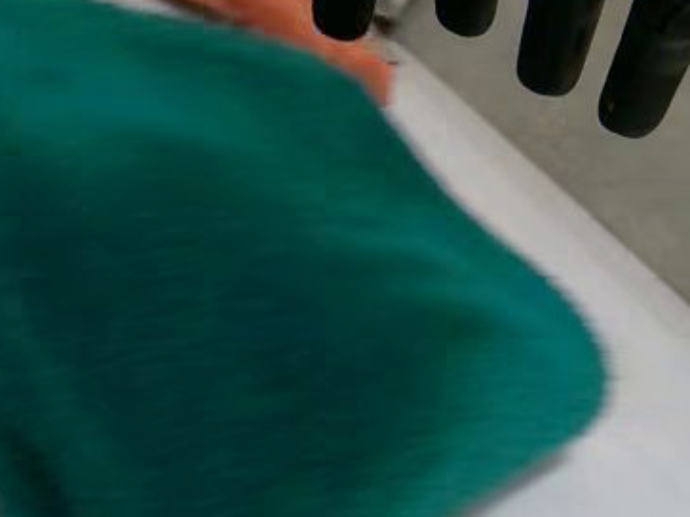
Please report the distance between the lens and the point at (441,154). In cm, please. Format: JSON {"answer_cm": 57.3}
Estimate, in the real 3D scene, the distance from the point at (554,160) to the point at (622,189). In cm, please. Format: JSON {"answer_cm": 8.3}
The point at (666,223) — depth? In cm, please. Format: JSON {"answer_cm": 73.0}
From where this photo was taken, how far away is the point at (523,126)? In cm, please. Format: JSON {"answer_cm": 84.5}
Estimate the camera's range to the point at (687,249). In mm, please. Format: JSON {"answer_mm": 713}
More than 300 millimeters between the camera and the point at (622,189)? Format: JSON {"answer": true}
